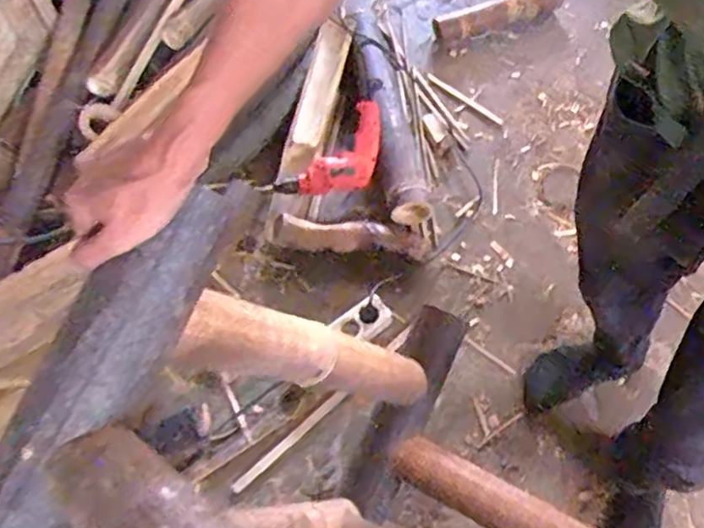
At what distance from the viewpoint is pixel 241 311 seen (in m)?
0.619

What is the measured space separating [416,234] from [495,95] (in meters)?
0.432

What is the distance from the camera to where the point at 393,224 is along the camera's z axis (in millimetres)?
1270

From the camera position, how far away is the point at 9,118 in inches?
52.49

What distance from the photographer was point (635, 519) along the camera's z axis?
1026 millimetres

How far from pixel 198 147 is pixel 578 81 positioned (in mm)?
1219

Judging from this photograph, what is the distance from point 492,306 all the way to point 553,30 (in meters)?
0.748

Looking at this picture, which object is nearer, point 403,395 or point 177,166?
point 177,166

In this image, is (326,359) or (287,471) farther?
(287,471)

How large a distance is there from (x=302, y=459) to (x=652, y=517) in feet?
1.847

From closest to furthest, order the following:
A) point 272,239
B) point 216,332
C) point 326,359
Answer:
1. point 216,332
2. point 326,359
3. point 272,239

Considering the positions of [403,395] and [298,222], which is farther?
[298,222]

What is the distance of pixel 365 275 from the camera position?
1245 mm

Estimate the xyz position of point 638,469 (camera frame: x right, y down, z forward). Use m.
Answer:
(0.469, 0.334, 1.055)

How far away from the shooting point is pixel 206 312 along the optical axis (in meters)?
0.579

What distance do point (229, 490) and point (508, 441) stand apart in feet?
1.475

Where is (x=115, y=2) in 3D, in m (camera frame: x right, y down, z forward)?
(-0.548, -0.615, 1.557)

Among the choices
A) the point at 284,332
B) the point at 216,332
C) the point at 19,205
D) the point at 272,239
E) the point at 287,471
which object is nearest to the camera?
the point at 216,332

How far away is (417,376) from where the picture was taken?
3.083ft

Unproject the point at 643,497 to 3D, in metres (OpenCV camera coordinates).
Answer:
(0.468, 0.373, 1.039)

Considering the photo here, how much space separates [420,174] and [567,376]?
19.14 inches

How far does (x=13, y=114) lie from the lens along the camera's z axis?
1328mm

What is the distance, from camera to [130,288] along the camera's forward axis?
509mm
